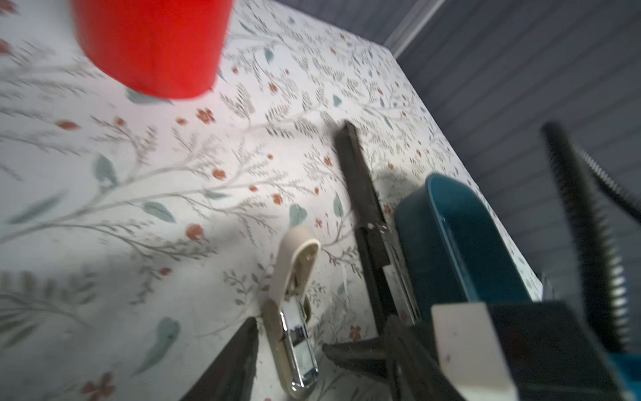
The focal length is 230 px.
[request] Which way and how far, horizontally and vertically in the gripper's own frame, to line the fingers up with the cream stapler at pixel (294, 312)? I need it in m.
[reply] 0.018 metres left, 0.055 metres down
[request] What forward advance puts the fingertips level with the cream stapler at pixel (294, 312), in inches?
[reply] 2.1 inches
